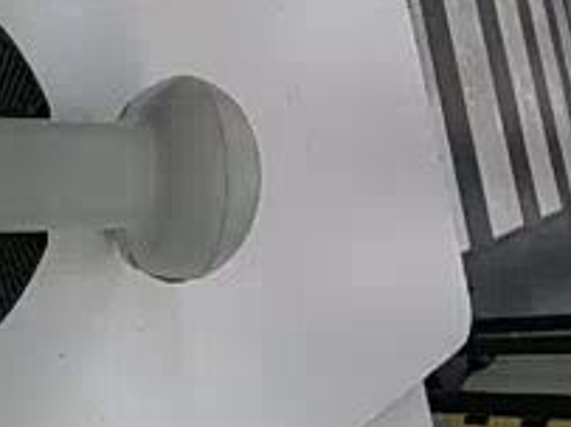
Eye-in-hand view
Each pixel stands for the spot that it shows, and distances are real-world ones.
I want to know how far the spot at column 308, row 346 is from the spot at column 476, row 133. 9.6 feet
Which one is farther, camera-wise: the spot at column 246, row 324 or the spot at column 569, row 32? the spot at column 569, row 32
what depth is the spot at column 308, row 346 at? 1.2 feet
